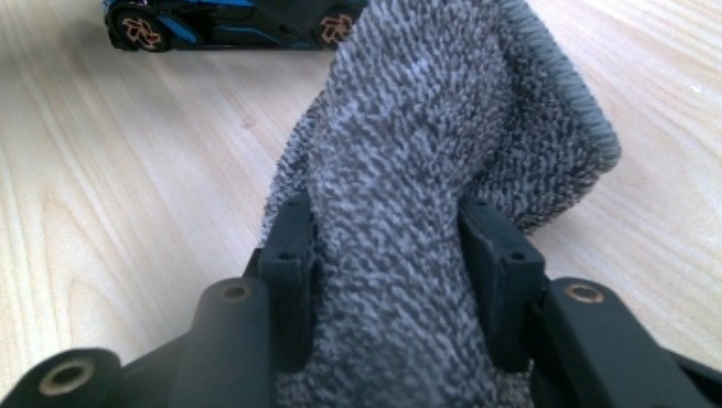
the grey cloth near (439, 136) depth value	85 mm
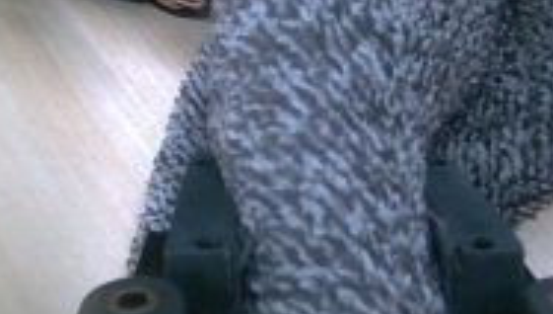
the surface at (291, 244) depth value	72 mm
